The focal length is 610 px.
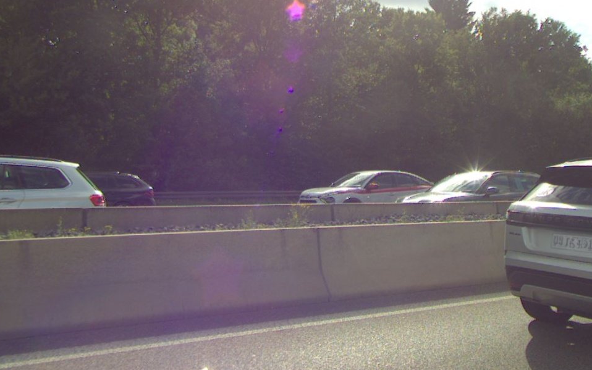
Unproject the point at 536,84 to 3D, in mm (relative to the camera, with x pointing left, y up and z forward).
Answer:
(-21433, 8677, 55277)

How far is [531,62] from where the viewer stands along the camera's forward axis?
5328cm

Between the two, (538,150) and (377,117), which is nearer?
(377,117)

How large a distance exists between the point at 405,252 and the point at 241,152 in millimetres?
34200

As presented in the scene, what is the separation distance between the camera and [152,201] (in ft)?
24.0

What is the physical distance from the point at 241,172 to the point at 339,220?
31.4 metres

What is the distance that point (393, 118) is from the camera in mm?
44214

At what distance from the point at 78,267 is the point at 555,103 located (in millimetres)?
58027

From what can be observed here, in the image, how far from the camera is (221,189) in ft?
106

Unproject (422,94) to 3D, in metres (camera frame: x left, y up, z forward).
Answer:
(-9.81, 6.76, 47.53)

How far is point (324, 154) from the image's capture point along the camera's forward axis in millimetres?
42072

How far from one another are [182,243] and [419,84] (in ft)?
141

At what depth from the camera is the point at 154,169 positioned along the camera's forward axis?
118 ft

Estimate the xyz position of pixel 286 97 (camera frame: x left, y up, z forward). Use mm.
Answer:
(670, 5521, 39611)

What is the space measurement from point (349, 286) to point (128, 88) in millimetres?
30850

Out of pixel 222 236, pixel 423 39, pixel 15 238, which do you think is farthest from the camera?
pixel 423 39

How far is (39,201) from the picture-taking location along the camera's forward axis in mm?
7481

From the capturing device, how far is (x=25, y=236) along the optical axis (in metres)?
5.41

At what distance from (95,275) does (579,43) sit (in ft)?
182

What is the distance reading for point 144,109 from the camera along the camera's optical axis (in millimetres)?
35312

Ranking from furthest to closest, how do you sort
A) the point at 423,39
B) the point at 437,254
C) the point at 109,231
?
the point at 423,39 → the point at 109,231 → the point at 437,254

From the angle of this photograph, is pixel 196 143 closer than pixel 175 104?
No

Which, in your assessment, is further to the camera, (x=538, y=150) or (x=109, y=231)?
(x=538, y=150)
